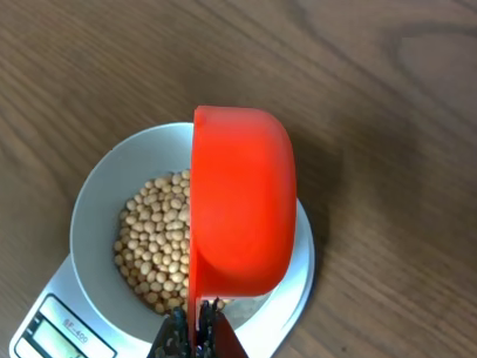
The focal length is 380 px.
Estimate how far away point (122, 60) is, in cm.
32.7
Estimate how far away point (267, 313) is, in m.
0.226
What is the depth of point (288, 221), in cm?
9.3
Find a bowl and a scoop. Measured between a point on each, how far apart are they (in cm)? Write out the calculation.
Bowl: pixel (152, 154), depth: about 22.8 cm
Scoop: pixel (243, 186), depth: about 9.0 cm
Gap in the image plane: about 4.3 cm
Depth gap = 22.8 - 9.0 = 13.8 cm
Total distance = sqrt(gap in the image plane^2 + depth gap^2) = sqrt(4.3^2 + 13.8^2) = 14.5 cm
